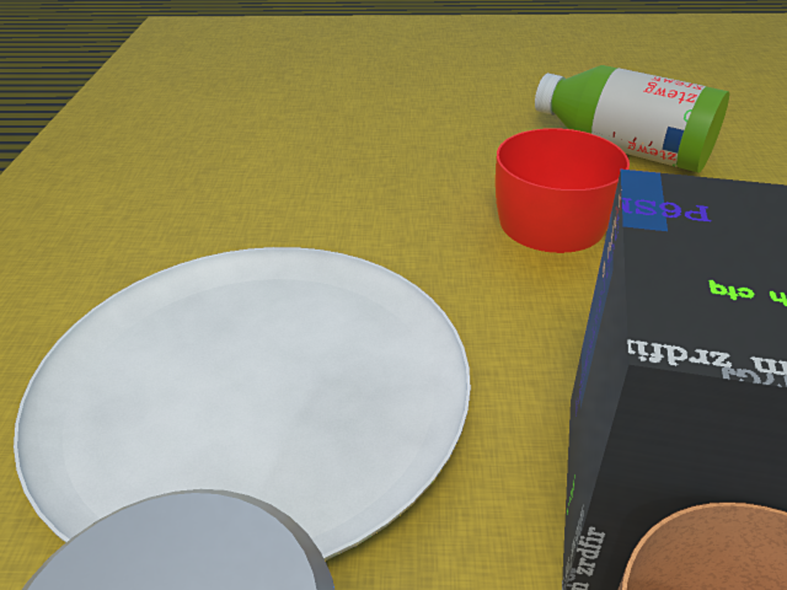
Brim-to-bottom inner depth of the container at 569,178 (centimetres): 4.5
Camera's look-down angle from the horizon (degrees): 39
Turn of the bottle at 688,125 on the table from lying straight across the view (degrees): 34
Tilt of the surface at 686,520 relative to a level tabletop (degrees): 90
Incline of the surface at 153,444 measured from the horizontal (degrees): 0
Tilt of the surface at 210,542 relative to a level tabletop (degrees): 0
